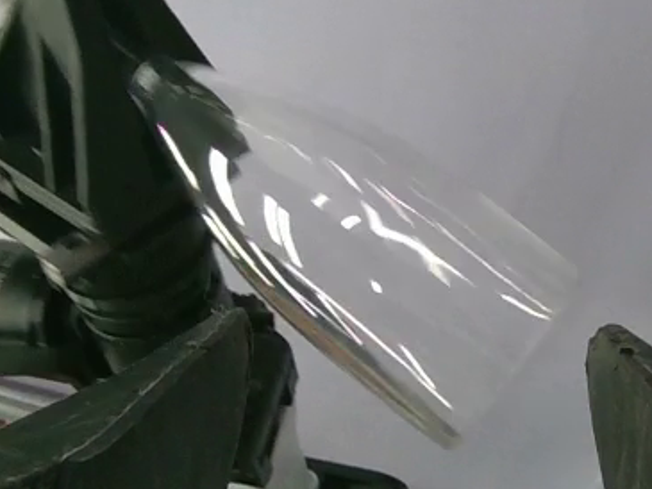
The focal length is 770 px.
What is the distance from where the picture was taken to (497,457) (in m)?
0.807

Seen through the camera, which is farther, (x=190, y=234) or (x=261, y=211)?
(x=190, y=234)

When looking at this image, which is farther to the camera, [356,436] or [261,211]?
[356,436]

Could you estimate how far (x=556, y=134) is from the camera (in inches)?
26.72

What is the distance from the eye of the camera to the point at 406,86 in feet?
2.204

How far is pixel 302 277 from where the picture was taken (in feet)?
0.627

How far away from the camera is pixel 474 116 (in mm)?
677

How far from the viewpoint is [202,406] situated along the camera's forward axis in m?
0.125

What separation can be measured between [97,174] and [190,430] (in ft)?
0.408

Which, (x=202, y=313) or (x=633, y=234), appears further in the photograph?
(x=633, y=234)

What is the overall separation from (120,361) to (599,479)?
2.136 feet

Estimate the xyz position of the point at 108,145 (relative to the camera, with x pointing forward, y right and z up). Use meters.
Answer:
(0.222, -0.059, 0.027)

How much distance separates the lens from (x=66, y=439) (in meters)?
0.091

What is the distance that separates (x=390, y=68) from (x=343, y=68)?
4.0 centimetres

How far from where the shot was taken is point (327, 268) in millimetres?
192

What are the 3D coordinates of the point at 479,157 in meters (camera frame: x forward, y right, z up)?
(0.691, 0.141, 0.079)

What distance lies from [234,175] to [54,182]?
0.070 metres

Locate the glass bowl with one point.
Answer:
[354,252]
